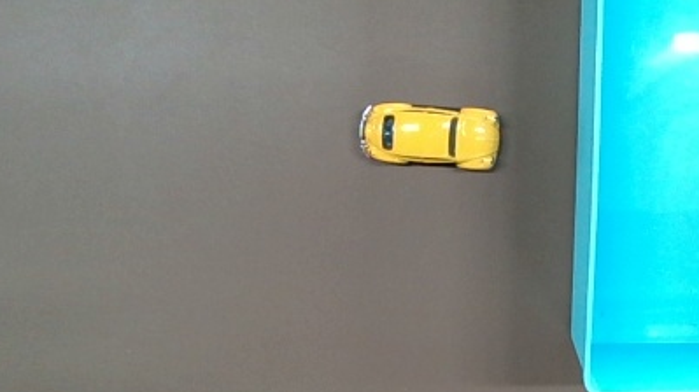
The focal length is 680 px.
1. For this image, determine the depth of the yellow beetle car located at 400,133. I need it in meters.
Estimated at 0.550 meters.
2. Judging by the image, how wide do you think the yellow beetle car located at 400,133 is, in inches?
Roughly 1.8 inches.
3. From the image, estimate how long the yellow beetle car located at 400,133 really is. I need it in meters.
My estimate is 0.115 meters.
